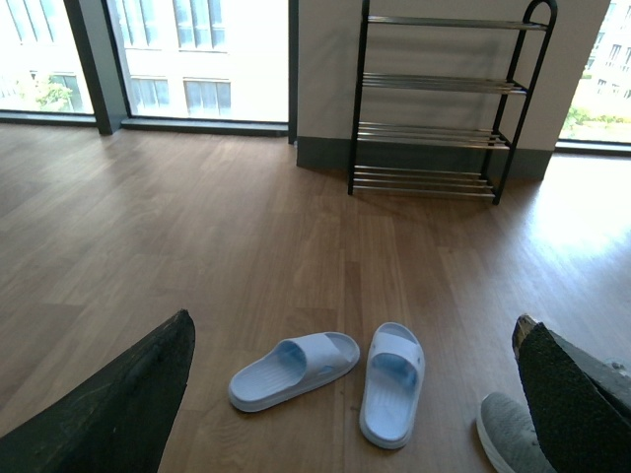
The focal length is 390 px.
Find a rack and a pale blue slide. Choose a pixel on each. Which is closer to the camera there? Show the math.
Rack: at (469, 182), depth ≈ 140.4 cm
Pale blue slide: at (395, 370), depth ≈ 67.4 cm
Comparison: 67.4 < 140.4
Answer: pale blue slide
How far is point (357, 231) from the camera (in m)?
1.103
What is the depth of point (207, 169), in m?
1.492
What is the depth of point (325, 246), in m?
1.030
